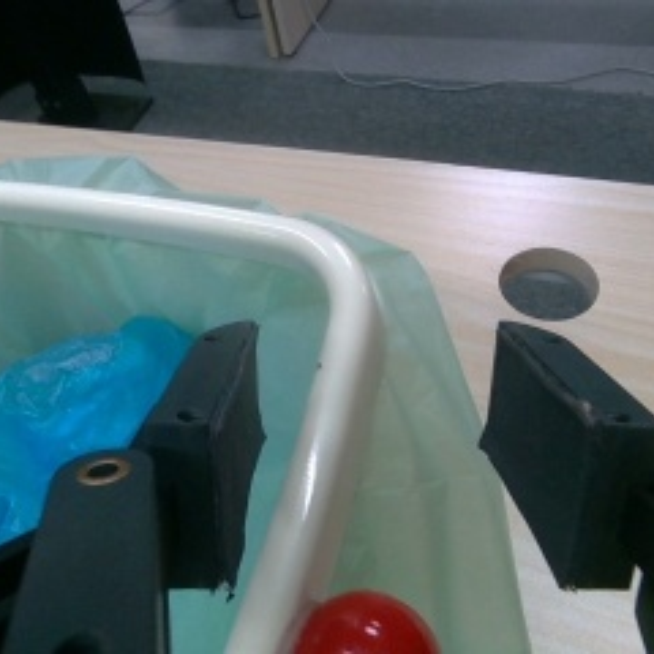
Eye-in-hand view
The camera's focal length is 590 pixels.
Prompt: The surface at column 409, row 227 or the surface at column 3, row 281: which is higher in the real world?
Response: surface at column 3, row 281

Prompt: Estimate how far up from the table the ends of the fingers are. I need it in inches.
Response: 6.2

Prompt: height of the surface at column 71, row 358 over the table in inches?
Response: 4.6

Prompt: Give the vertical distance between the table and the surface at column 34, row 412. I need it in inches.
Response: 4.4

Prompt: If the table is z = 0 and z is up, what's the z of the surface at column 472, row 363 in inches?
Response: 0.0

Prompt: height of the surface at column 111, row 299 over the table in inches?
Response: 4.6

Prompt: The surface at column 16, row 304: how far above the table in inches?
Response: 4.8

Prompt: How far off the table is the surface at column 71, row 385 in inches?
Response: 4.5

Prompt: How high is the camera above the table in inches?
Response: 10.0

